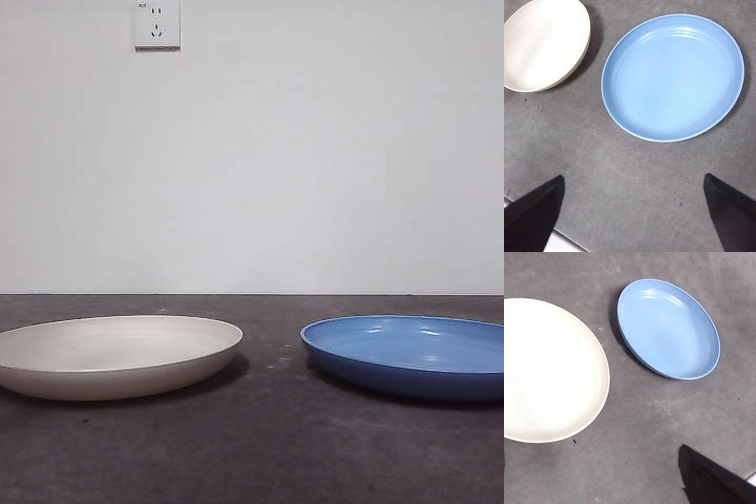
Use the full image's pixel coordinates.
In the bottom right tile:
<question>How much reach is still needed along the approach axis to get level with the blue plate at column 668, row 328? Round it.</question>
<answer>0.40 m</answer>
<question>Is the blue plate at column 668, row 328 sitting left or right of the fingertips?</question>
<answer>right</answer>
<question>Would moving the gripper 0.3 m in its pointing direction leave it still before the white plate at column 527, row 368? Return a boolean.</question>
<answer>false</answer>
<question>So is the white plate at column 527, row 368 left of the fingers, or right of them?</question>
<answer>left</answer>
